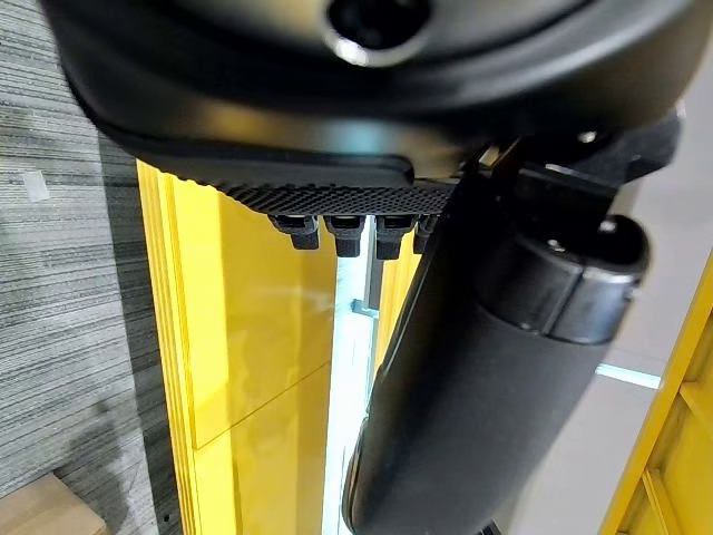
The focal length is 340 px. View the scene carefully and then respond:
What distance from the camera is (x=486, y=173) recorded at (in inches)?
2.29

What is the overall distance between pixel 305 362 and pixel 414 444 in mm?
765

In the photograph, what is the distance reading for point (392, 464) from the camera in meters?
0.068

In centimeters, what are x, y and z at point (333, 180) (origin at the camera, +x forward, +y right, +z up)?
(6.6, -0.8, 2.0)

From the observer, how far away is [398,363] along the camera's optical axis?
64 millimetres

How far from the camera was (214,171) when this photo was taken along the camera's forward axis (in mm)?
63

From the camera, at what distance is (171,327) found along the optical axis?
1.642 feet

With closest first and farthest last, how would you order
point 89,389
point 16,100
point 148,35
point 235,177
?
point 148,35
point 235,177
point 16,100
point 89,389

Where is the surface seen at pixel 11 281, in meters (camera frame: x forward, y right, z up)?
(0.472, -0.518, 0.000)

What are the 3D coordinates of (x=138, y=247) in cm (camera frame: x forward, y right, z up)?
(60.4, -42.3, 6.0)

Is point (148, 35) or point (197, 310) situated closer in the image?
point (148, 35)

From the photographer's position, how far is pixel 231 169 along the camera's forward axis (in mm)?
62

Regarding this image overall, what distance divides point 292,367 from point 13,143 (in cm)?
57.8

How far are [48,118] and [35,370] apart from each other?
37.8 cm

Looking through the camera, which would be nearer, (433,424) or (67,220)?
(433,424)

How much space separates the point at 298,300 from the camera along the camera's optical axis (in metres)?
0.726

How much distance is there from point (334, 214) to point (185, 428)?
59.0 cm

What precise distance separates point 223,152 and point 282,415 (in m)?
0.792

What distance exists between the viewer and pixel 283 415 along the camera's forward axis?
0.762 meters

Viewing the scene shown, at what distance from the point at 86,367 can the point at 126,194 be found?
301 millimetres

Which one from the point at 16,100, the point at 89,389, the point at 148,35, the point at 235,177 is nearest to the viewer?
the point at 148,35

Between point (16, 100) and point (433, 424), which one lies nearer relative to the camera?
point (433, 424)

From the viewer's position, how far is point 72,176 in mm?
511
